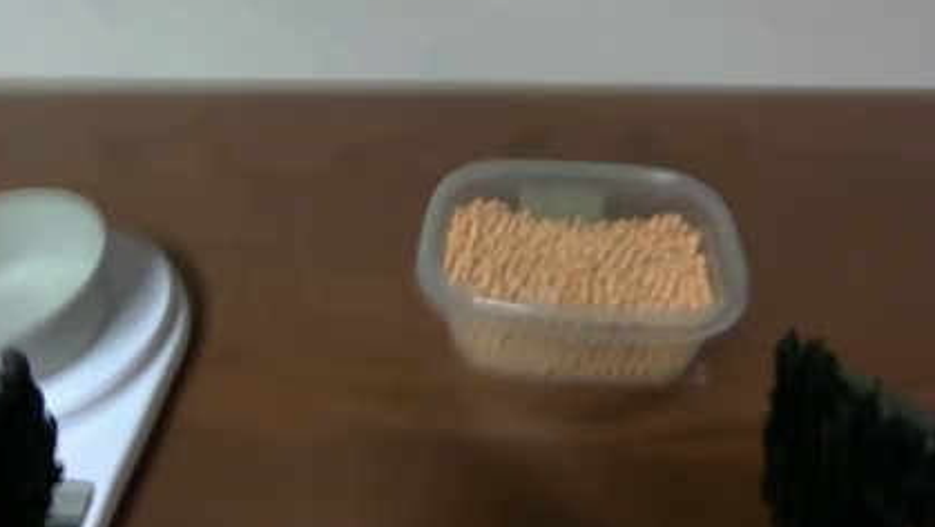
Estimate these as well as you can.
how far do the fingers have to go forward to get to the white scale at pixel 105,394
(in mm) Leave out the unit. 209
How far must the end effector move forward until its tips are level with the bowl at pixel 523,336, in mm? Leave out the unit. 218
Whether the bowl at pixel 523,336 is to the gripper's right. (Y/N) Y
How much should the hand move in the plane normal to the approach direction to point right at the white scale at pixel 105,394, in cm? left 14.7, down 18.4
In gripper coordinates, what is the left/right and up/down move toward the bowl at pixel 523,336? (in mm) right 62, down 153
